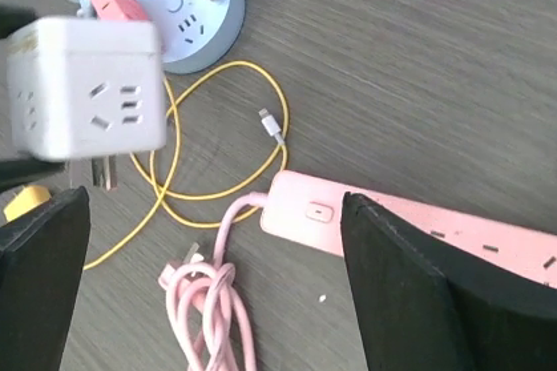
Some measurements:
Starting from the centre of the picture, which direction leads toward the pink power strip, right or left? right
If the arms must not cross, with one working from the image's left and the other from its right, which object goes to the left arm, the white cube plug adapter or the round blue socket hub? the white cube plug adapter
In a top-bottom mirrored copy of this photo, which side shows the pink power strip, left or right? right
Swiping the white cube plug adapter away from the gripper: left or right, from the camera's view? left
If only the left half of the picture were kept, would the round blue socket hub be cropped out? no
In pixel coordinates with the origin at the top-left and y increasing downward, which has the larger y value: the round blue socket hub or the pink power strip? the pink power strip
